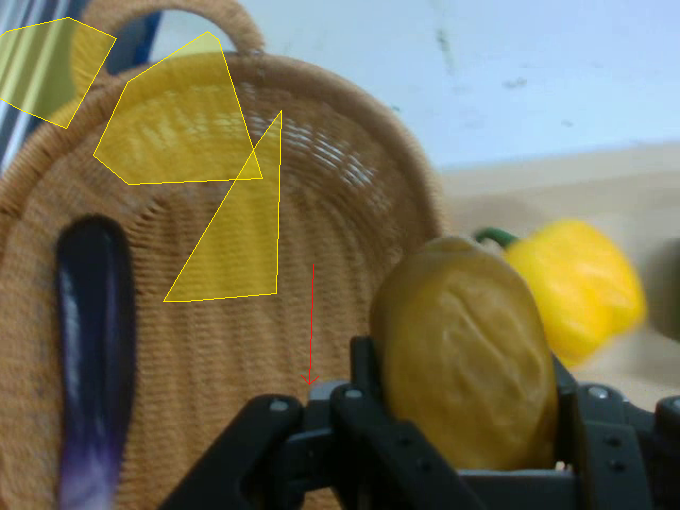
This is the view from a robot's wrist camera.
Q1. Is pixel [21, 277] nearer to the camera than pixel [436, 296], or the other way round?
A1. Pixel [436, 296].

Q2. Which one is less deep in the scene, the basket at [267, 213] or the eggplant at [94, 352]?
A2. The eggplant.

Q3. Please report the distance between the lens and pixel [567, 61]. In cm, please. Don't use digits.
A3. Forty-five centimetres.

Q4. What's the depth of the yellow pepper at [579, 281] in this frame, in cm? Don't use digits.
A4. Thirty-three centimetres.

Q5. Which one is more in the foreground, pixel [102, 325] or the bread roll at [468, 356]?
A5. The bread roll at [468, 356].

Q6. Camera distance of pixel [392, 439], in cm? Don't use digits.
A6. Eleven centimetres.

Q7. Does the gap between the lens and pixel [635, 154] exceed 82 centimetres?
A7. No.

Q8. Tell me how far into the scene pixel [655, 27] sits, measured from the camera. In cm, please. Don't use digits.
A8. Forty-five centimetres.

